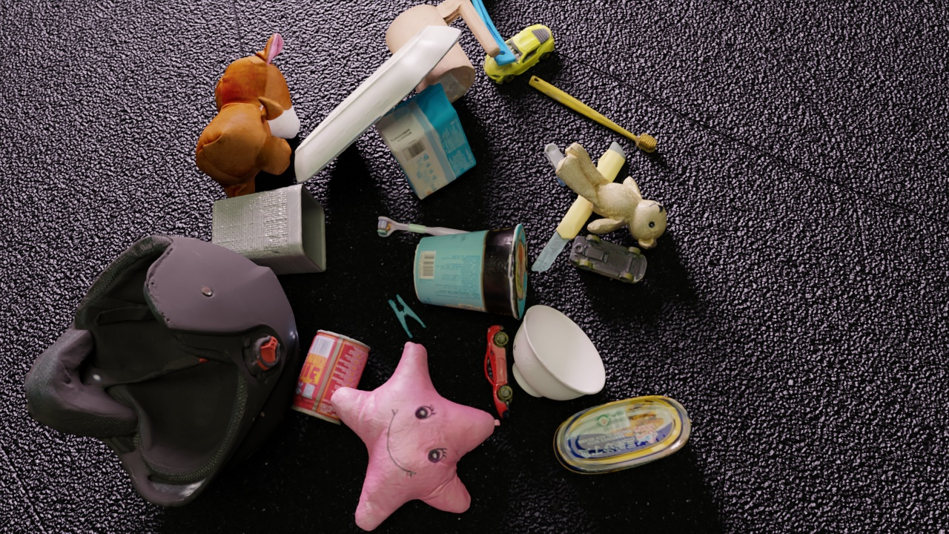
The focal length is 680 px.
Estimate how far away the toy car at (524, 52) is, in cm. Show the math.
Endpoints: (486, 74), (551, 31)
True size ≈ 10.5 cm
Size in pixels = sqrt((551 - 486)^2 + (74 - 31)^2) = 78 px
Depth = focal length * true size / size in pixels = 680 * 10.5 / 78 = 91.5 cm
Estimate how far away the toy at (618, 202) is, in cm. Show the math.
Endpoints: (555, 166), (662, 234)
True size ≈ 15.3 cm
Size in pixels = sqrt((662 - 555)^2 + (234 - 166)^2) = 127 px
Depth = focal length * true size / size in pixels = 680 * 15.3 / 127 = 81.9 cm
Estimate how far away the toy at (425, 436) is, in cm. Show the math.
Endpoints: (408, 342), (442, 511)
True size ≈ 19.0 cm
Size in pixels = sqrt((442 - 408)^2 + (511 - 342)^2) = 172 px
Depth = focal length * true size / size in pixels = 680 * 19.0 / 172 = 75.1 cm
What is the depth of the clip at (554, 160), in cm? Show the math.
Endpoints: (546, 144), (566, 186)
True size ≈ 5.9 cm
Size in pixels = sqrt((566 - 546)^2 + (186 - 144)^2) = 47 px
Depth = focal length * true size / size in pixels = 680 * 5.9 / 47 = 85.4 cm
